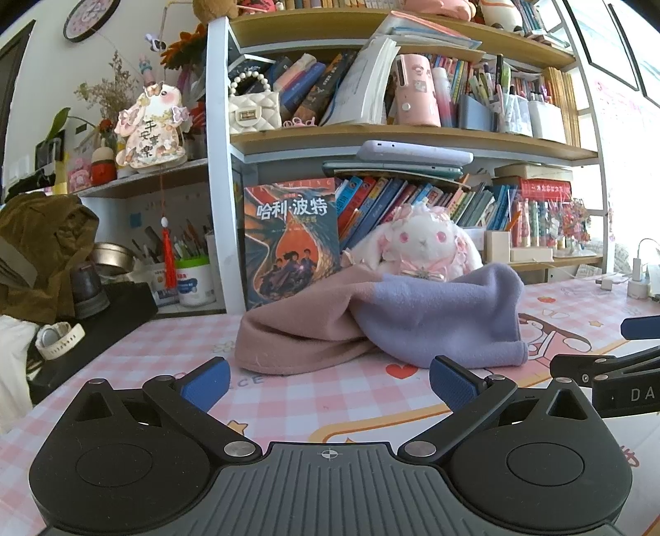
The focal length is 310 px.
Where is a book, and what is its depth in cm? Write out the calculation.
Location: (291, 243)
Endpoints: (244, 247), (338, 239)
Size in the image = √((338 − 244)² + (247 − 239)²) = 94 px
Real size ≈ 16.5 cm
Distance = focal length × real size ÷ size in the image = 310 × 16.5 ÷ 94 = 54.4 cm
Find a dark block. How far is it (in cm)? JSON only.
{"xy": [107, 318], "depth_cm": 41.4}
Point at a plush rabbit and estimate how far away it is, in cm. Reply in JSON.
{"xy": [421, 248], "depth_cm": 48.4}
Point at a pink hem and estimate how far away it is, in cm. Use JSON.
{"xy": [289, 363], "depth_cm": 31.3}
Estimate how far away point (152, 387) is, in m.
0.081
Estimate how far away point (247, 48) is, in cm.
56.3
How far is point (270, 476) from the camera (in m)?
0.051
